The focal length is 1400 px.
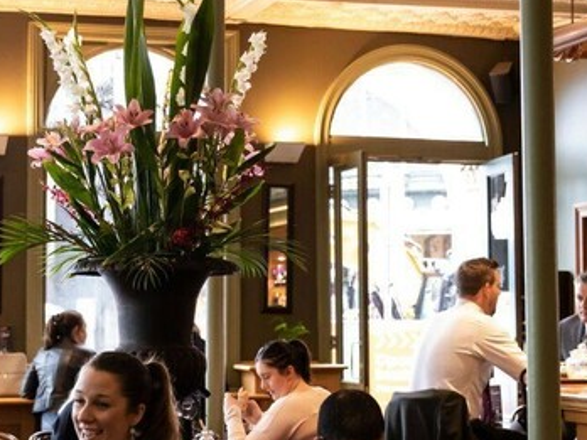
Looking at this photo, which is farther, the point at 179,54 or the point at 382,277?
the point at 382,277

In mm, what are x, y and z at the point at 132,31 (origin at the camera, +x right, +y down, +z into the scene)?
(-470, -550, 4119)

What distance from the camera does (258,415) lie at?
6368 mm

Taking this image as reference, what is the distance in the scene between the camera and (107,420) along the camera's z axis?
3416mm

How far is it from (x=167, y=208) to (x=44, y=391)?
12.4 ft

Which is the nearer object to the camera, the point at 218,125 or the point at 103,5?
the point at 218,125

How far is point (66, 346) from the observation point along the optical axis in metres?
7.72

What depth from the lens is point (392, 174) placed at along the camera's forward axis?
1282cm

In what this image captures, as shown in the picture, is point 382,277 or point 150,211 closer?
point 150,211

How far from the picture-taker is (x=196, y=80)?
4.19 m

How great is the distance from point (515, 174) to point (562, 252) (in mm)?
867

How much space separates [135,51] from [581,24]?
228 inches

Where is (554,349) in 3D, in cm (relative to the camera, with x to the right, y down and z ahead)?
(76, 38, 408)

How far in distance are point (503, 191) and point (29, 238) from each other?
330 inches

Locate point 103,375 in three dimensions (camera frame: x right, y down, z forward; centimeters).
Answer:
(-47, 38, 343)

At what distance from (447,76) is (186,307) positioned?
898 centimetres

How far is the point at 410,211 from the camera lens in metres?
12.9

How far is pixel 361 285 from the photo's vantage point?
38.0 ft

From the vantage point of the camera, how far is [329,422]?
3477 millimetres

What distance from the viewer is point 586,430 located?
19.8ft

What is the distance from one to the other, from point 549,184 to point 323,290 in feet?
26.5
